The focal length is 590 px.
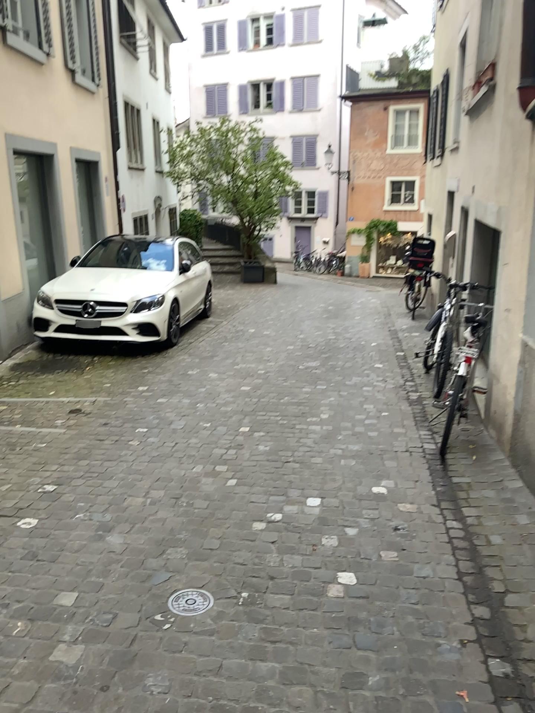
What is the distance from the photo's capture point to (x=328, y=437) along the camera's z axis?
443 cm

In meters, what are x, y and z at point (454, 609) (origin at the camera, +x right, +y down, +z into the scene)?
(0.77, 1.07, 2.42)

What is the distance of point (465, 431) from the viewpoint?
14.3 feet

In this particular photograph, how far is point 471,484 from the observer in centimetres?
354

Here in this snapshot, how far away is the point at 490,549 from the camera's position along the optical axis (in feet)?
9.34

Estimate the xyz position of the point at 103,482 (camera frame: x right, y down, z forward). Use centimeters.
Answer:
(-100, 82, 363)

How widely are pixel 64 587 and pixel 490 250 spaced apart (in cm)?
347

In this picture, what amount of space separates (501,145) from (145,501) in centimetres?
320

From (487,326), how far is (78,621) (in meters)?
3.34

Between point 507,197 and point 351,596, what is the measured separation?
2753 mm

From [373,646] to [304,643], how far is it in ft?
0.85

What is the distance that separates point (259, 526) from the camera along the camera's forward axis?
10.2 ft

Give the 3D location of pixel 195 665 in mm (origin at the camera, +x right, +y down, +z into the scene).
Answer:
(-253, 1127, 2104)

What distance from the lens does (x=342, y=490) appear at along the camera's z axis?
11.6ft

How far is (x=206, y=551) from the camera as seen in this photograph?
9.39 ft

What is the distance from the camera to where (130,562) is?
275 cm

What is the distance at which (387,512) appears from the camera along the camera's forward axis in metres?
3.25

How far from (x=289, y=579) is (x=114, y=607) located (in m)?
0.76
